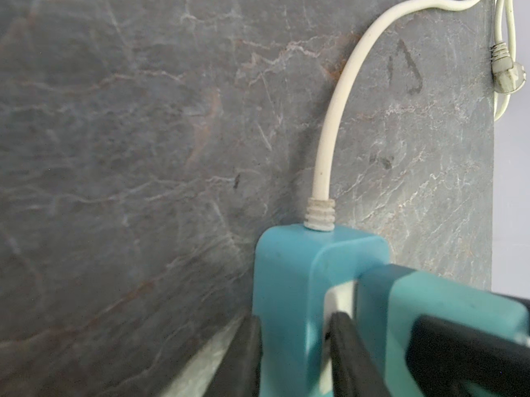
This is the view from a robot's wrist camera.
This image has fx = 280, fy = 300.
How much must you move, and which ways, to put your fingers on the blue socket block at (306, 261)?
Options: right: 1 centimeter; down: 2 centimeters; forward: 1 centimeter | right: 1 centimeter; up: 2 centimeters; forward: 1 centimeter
right: 1 centimeter; up: 2 centimeters; forward: 1 centimeter
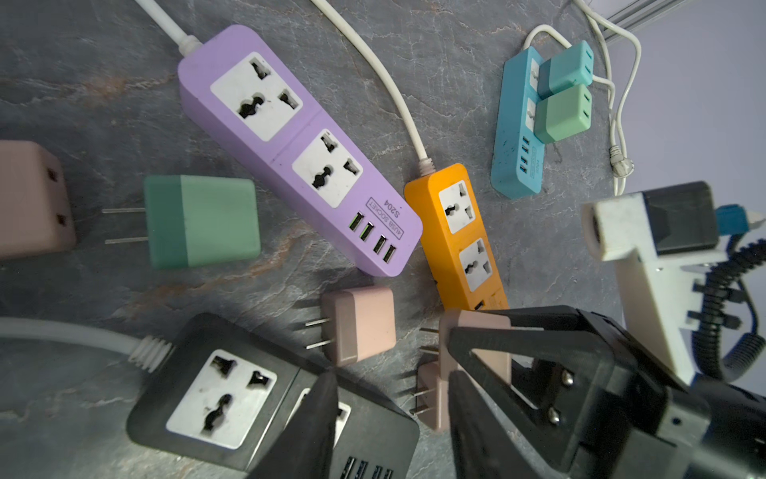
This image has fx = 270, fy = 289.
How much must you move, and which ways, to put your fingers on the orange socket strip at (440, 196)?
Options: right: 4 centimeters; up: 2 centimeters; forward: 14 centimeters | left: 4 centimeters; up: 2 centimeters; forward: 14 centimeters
right: 4 centimeters; up: 2 centimeters; forward: 14 centimeters
